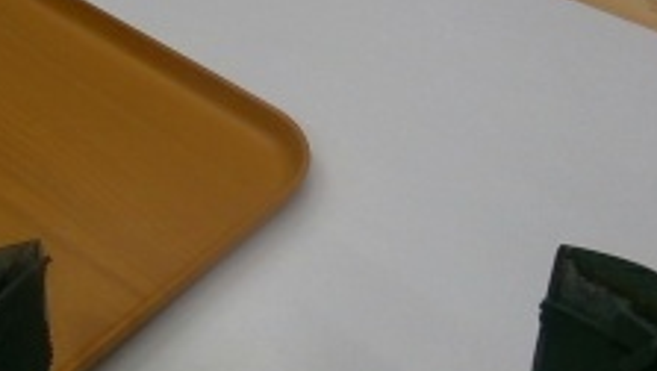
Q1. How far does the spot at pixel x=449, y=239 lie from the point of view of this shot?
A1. 0.254 metres

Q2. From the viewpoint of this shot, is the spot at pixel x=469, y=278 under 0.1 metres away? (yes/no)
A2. no

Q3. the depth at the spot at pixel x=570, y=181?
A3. 0.293 metres

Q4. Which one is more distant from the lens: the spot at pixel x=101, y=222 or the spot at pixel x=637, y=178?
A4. the spot at pixel x=637, y=178

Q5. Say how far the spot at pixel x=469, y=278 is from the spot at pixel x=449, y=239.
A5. 0.019 metres

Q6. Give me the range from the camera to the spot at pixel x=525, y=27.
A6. 0.385 metres

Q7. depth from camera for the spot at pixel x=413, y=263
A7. 0.242 metres

